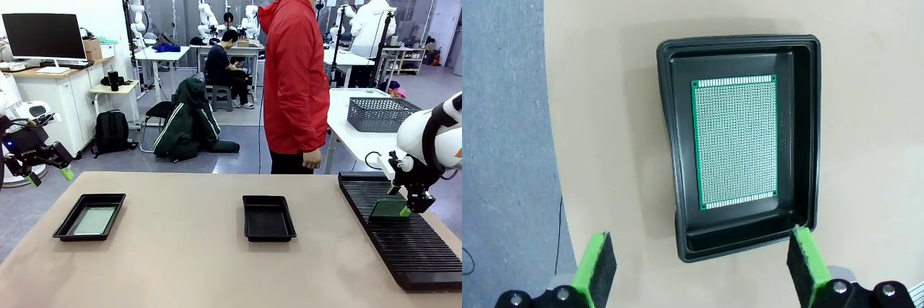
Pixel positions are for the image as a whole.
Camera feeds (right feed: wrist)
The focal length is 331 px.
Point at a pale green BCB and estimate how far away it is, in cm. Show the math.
Location: (735, 143)
Edge pixels: (733, 76), (741, 203)
Size in pixels = sqrt((741 - 733)^2 + (203 - 76)^2) = 127 px
Physical size: about 11.9 cm
Distance = focal length * physical size / size in pixels = 331 * 11.9 / 127 = 31.0 cm
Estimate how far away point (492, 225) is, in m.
1.090
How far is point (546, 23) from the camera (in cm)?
23.3
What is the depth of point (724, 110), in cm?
28.6
